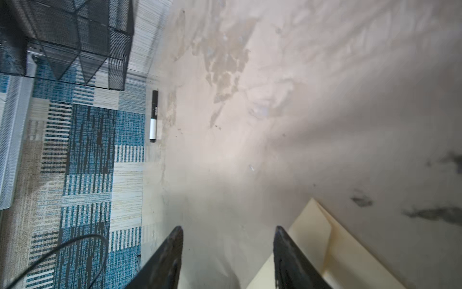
Operator: Which way and how far, horizontally and vertically, to line the fingers up with the envelope, in inches? Just the number. Count left and down as positive.
Robot: (-2.4, 0.1)
